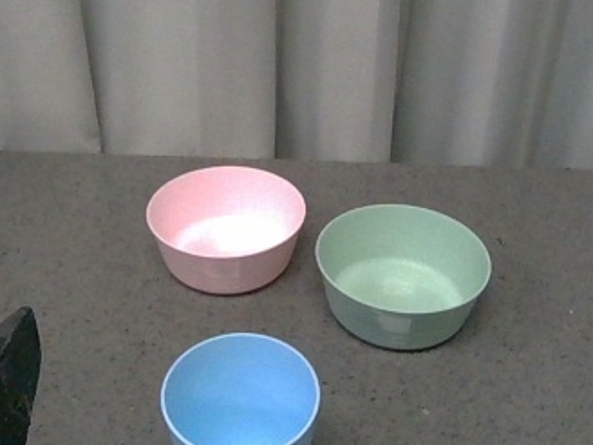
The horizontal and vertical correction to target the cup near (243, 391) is 19 mm left and 238 mm down.
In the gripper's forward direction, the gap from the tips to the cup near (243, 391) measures 207 mm.
